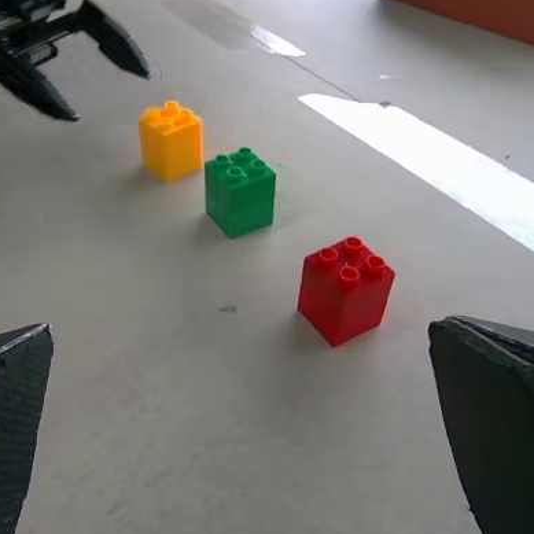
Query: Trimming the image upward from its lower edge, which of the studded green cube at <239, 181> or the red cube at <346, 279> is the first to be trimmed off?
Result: The red cube
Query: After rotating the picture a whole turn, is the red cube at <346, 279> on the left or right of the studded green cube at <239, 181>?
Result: Right
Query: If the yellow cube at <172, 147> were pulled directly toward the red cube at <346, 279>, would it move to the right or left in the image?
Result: Right
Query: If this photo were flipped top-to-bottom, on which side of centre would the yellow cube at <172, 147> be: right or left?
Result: Left
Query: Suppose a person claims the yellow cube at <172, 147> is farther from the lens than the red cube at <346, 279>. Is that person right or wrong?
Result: Right
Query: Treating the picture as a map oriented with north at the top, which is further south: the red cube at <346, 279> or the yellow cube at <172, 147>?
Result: The red cube
